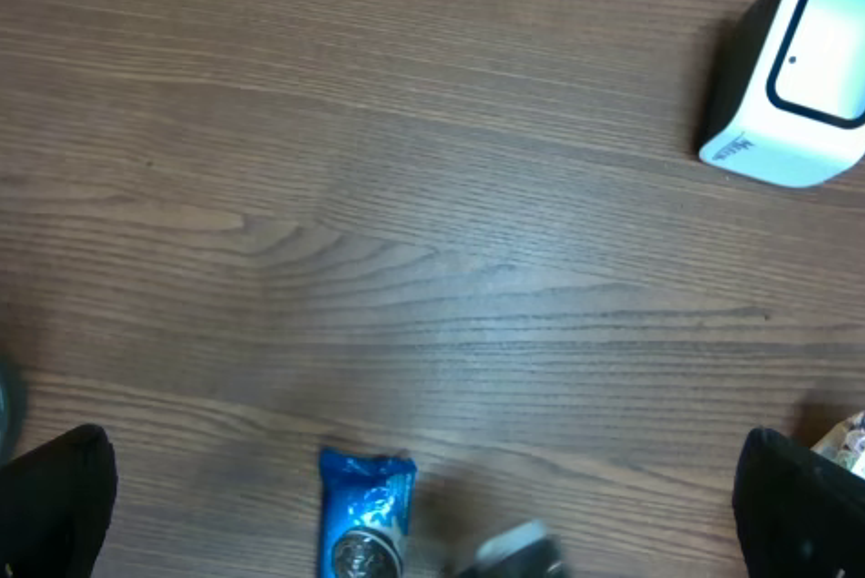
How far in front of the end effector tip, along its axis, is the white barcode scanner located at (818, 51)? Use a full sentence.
In the pointing direction, the distance still to close between the jaws and the white barcode scanner located at (818, 51) is 31.0cm.

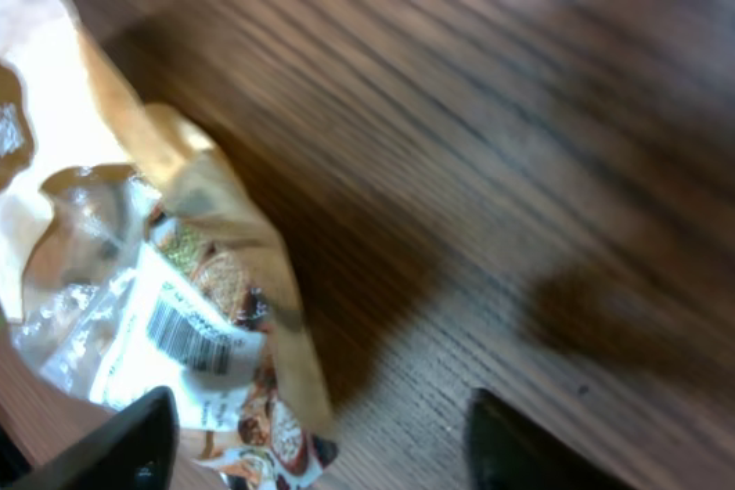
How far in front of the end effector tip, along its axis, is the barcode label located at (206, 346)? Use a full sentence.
In the pointing direction, the distance still to close between the jaws and the barcode label located at (206, 346) is 2.2cm.

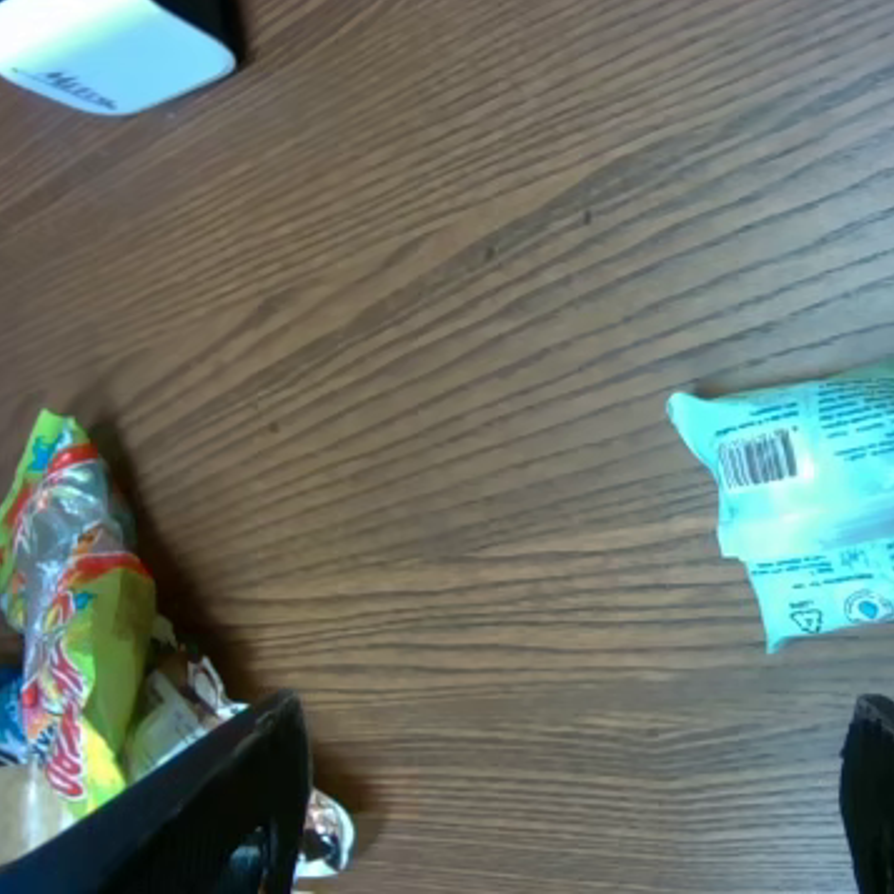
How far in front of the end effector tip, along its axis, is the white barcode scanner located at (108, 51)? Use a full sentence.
In the pointing direction, the distance still to close between the jaws and the white barcode scanner located at (108, 51) is 25.9cm.

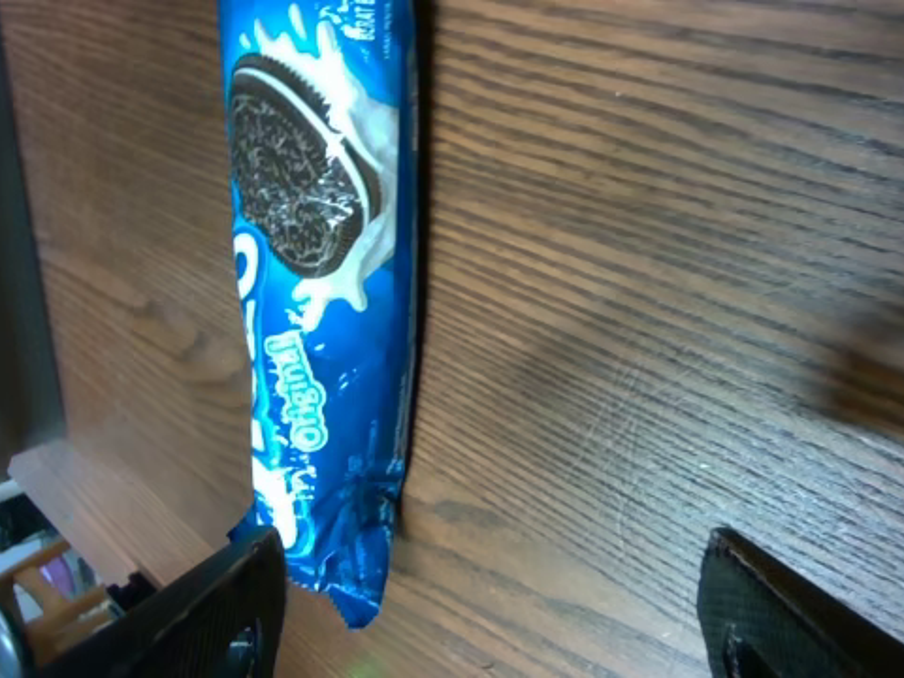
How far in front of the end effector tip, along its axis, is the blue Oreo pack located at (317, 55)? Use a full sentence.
In the pointing direction, the distance still to close between the jaws and the blue Oreo pack located at (317, 55) is 6.4cm.

